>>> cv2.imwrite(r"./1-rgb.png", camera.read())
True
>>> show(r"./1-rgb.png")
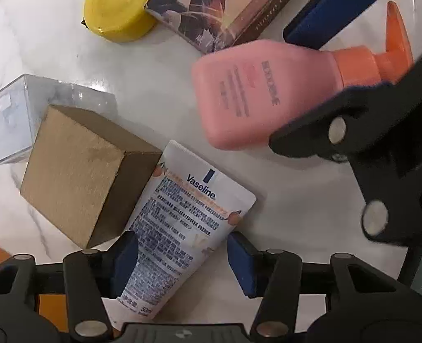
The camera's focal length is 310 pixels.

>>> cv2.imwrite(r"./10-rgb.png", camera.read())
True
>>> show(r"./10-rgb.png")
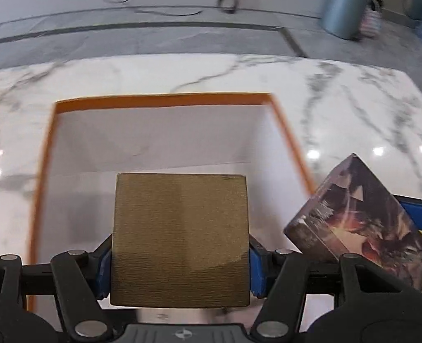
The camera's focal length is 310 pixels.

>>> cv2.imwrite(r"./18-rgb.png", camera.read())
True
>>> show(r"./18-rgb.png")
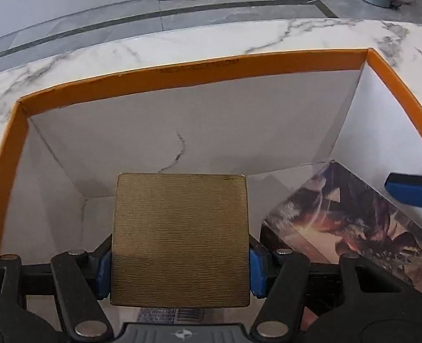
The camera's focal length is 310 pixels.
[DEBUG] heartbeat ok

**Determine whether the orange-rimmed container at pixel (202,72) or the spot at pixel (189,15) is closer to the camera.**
The orange-rimmed container at pixel (202,72).

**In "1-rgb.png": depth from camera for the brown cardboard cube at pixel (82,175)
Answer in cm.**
13.9 centimetres.

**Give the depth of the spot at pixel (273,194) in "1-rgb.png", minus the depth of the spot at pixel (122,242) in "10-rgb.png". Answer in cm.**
4.3 centimetres.

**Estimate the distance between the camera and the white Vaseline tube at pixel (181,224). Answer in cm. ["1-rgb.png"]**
15.7 centimetres.

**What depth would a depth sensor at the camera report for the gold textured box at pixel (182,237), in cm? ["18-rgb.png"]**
11.8 centimetres.

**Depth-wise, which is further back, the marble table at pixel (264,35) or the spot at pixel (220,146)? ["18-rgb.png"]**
The marble table at pixel (264,35).

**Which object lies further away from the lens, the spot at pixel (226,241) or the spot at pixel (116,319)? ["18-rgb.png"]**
The spot at pixel (116,319).

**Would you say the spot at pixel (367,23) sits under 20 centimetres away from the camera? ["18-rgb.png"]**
Nope.

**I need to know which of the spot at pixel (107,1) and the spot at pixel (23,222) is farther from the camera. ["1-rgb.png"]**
The spot at pixel (23,222).

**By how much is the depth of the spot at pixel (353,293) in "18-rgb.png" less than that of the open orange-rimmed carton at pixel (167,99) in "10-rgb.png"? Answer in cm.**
20.8 centimetres.

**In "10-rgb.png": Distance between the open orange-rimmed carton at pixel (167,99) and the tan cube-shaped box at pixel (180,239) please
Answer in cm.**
18.8 centimetres.

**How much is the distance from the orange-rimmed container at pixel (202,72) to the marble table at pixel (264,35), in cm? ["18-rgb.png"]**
25.6 centimetres.

